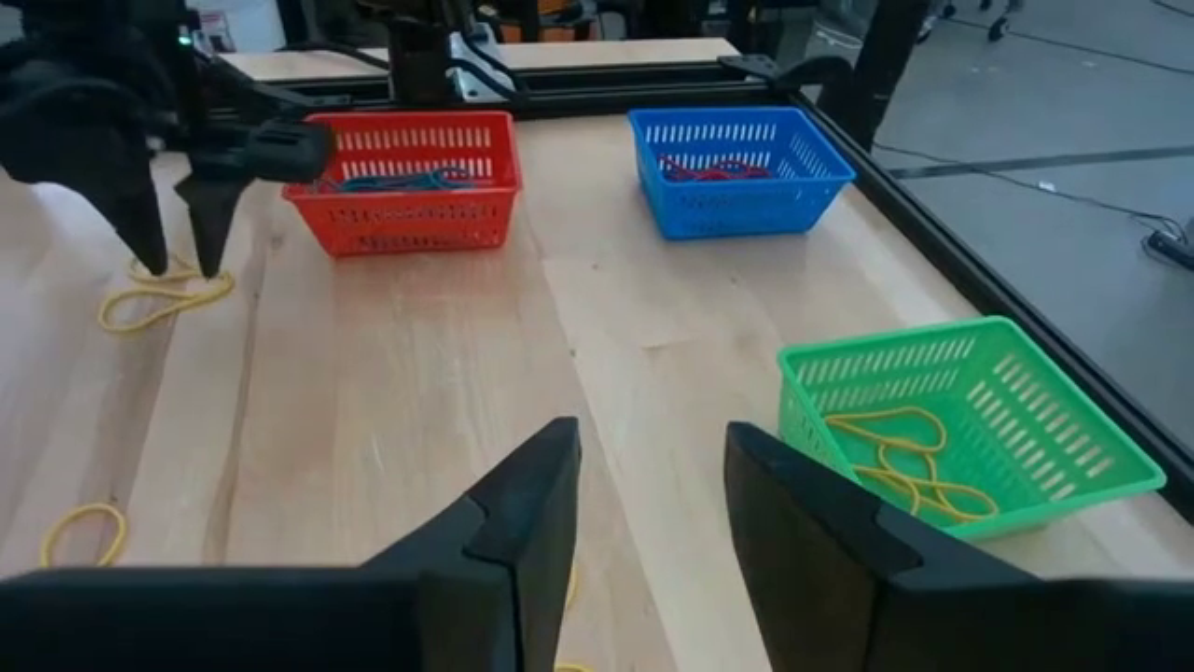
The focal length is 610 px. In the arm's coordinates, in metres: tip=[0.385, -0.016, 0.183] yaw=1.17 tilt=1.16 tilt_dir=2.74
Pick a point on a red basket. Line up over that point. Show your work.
Red basket: at (392, 142)
Going straight down, the gripper lands: below the image
Gap right in the image: about -0.171 m
Gap up in the image: about 0.377 m
Image right, in the arm's axes = (cos(yaw), sin(yaw)) = (cos(1.17), sin(1.17)) = (0.390, 0.921)
Image up, in the arm's axes = (-sin(yaw), cos(yaw)) = (-0.921, 0.390)
Move = gap right * image right + gap up * image up = -0.171 * (0.390, 0.921) + 0.377 * (-0.921, 0.390) = (-0.414, -0.010) m
Target = tip + move = (0.385, -0.016) + (-0.414, -0.010) = (-0.029, -0.026) m
Length of the move = sqrt((-0.414)^2 + (-0.010)^2) = 0.414 m
Lined up before the move (within 0.02 m)? 0.414 >= 0.02, so no
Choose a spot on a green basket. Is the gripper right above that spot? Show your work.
Green basket: at (1038, 448)
Going straight down, the gripper lands: below the image
Gap right in the image: about 0.233 m
Gap up in the image: about 0.130 m
Image right, in the arm's axes = (cos(yaw), sin(yaw)) = (cos(1.17), sin(1.17)) = (0.390, 0.921)
Image up, in the arm's axes = (-sin(yaw), cos(yaw)) = (-0.921, 0.390)
Move = gap right * image right + gap up * image up = 0.233 * (0.390, 0.921) + 0.130 * (-0.921, 0.390) = (-0.029, 0.265) m
Target = tip + move = (0.385, -0.016) + (-0.029, 0.265) = (0.356, 0.249) m
Length of the move = sqrt((-0.029)^2 + 0.265^2) = 0.267 m
Lined up (within 0.02 m)? 0.267 >= 0.02, so no
